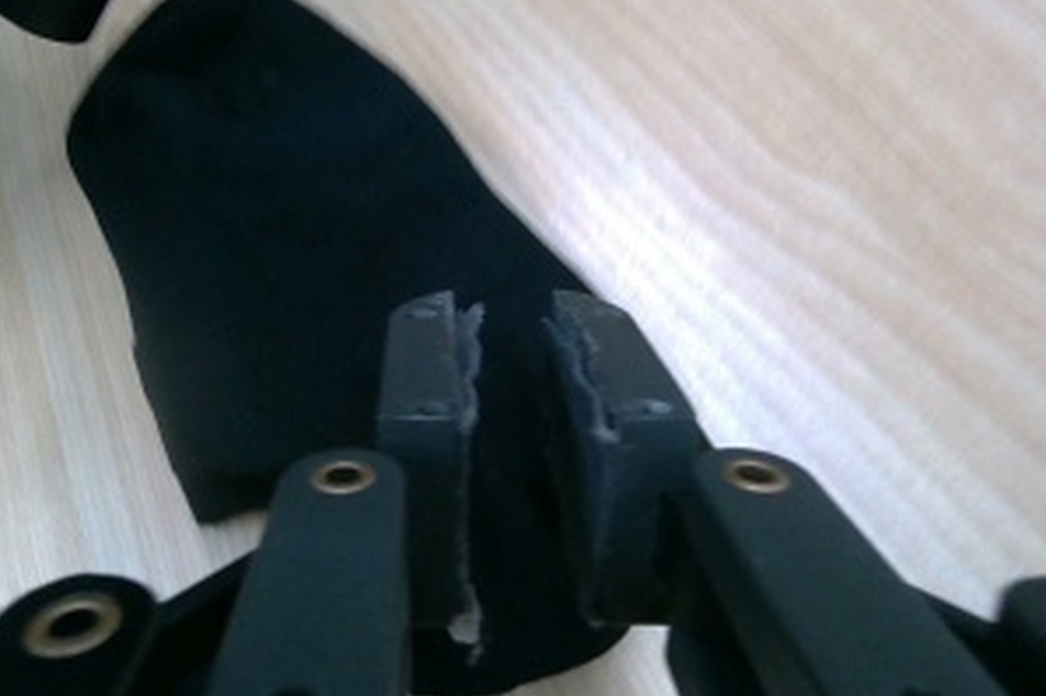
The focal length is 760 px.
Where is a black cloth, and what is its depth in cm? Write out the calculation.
Location: (299, 208)
Edge pixels: (151, 399), (565, 267)
Apparent size = √((565 - 151)² + (399 - 267)²) = 435 px
Physical size ≈ 9.6 cm
Depth = focal length · physical size / apparent size = 760 · 9.6 / 435 = 16.8 cm
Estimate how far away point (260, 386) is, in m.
0.161
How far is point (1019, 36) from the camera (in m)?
0.175
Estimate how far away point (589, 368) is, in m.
0.080
